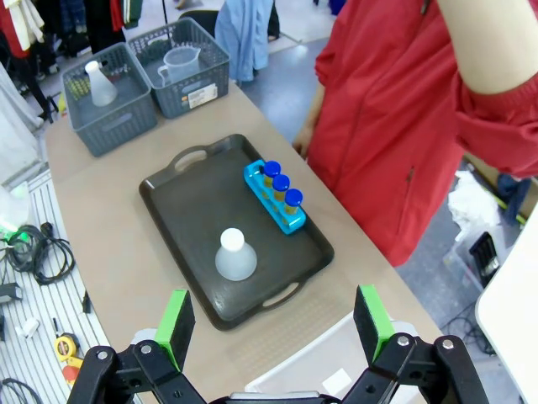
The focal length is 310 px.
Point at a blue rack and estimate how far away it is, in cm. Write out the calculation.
Pixel: (288, 223)
Edge pixels: (249, 165), (299, 228)
Size in pixels = sqrt((299 - 249)^2 + (228 - 165)^2) = 80 px
Physical size: about 17.3 cm
Depth = focal length * physical size / size in pixels = 310 * 17.3 / 80 = 67.0 cm
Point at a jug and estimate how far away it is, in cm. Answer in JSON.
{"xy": [180, 59], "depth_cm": 77.9}
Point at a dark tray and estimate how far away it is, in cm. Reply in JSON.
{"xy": [197, 198], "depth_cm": 68.0}
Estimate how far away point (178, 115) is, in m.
0.791
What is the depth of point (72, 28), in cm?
125.9
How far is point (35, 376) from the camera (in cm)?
56.9
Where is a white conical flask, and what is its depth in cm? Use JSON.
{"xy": [103, 90], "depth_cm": 76.2}
